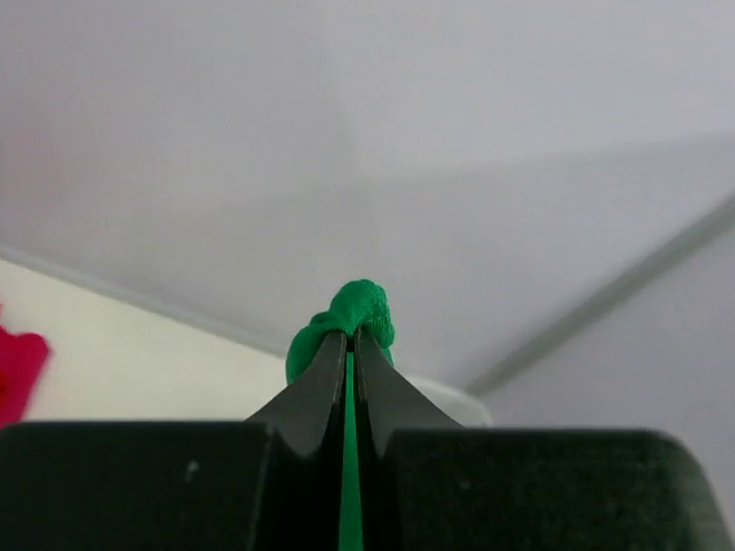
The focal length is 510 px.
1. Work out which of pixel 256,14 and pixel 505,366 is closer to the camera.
pixel 256,14
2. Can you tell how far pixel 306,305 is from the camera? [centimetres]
91.9 cm
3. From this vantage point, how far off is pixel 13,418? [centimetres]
57.2 cm
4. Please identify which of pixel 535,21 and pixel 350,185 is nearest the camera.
pixel 535,21
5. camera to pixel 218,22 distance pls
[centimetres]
56.5 cm
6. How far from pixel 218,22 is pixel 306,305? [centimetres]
49.3 cm
